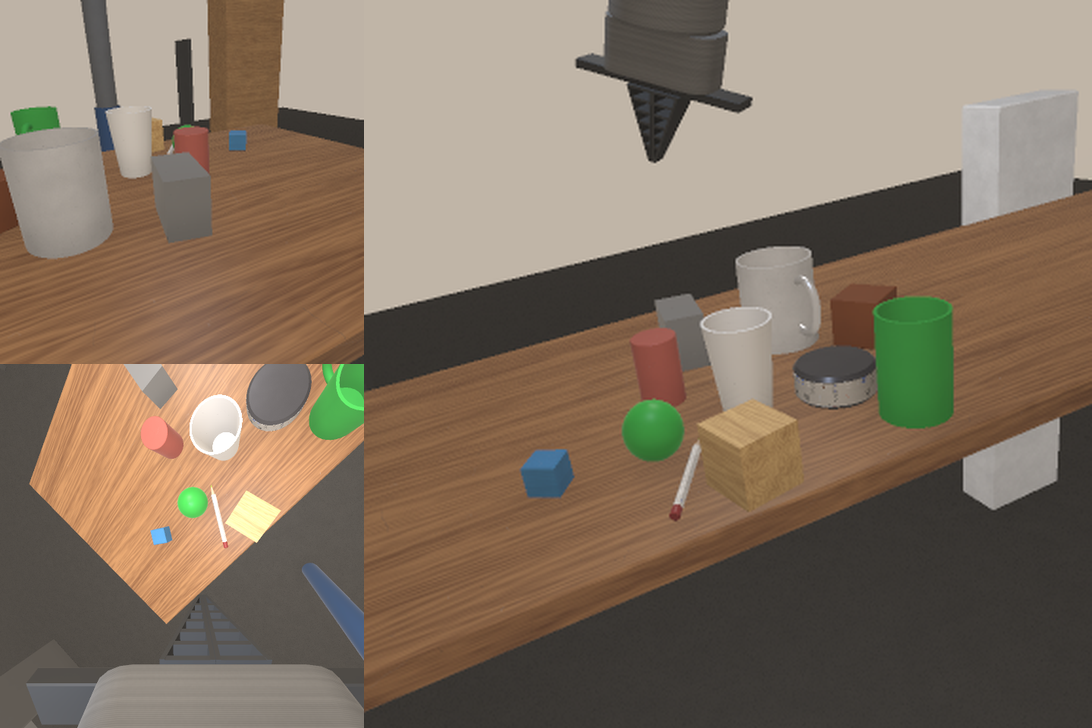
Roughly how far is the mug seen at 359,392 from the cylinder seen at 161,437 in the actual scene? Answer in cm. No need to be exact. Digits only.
29
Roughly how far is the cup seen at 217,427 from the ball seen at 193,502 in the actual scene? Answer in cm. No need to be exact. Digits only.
13
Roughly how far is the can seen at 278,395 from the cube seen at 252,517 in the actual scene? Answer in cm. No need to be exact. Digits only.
17
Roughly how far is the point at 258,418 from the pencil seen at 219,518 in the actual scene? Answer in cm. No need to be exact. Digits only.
17
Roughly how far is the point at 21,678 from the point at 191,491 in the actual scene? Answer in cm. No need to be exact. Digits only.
260
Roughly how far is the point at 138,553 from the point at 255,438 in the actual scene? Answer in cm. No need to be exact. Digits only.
33
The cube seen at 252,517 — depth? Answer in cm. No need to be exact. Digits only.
29
